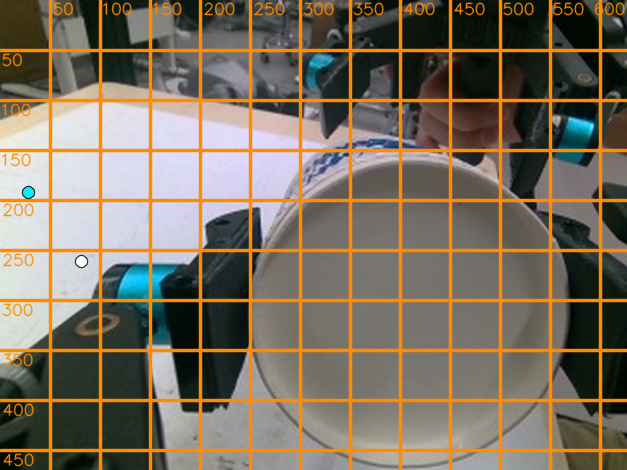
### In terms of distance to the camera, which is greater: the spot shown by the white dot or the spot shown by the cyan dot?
My answer is the spot shown by the cyan dot.

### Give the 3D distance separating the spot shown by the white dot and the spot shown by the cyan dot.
~11.3 centimeters

